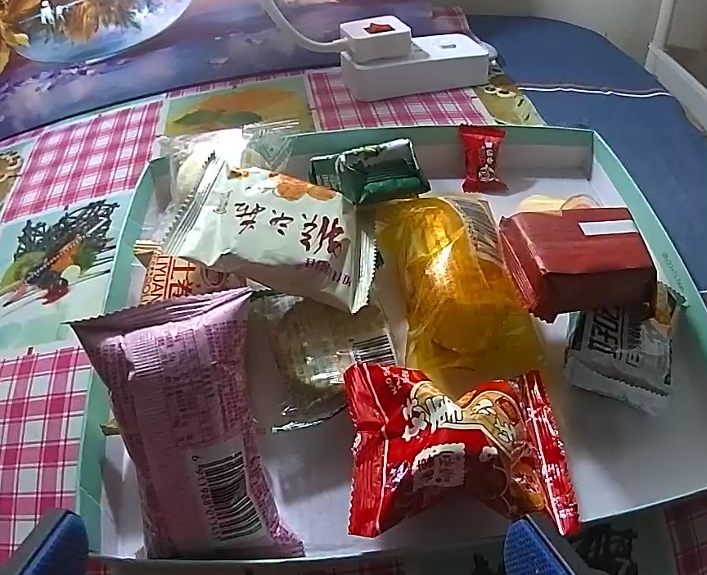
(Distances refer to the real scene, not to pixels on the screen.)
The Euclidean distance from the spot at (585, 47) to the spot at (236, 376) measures 518 millimetres.
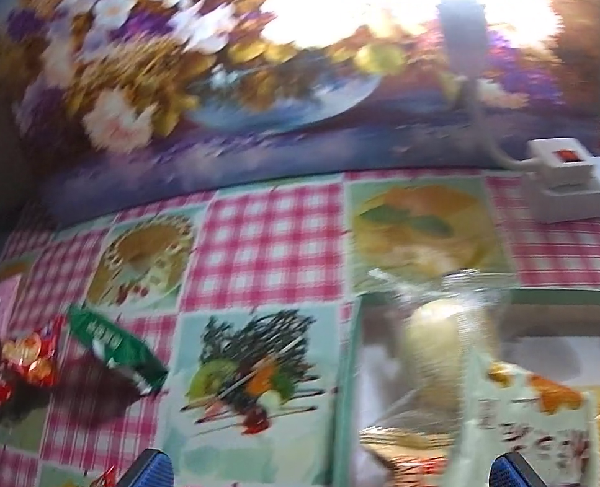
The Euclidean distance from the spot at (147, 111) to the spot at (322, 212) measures 194 millimetres.
